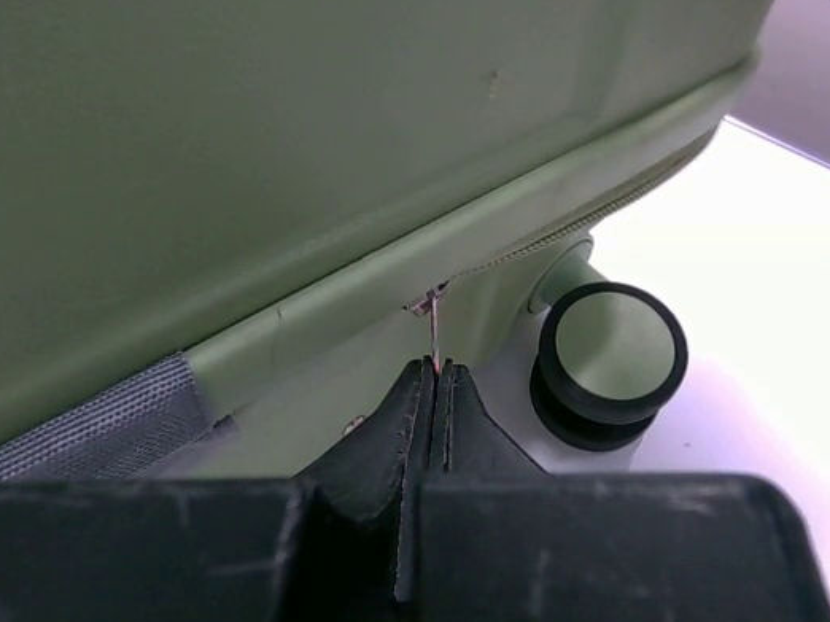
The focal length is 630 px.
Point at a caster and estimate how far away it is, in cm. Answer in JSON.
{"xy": [611, 363], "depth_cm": 22.7}
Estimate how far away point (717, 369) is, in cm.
29.4
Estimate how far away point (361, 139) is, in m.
0.114
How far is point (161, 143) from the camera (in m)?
0.092
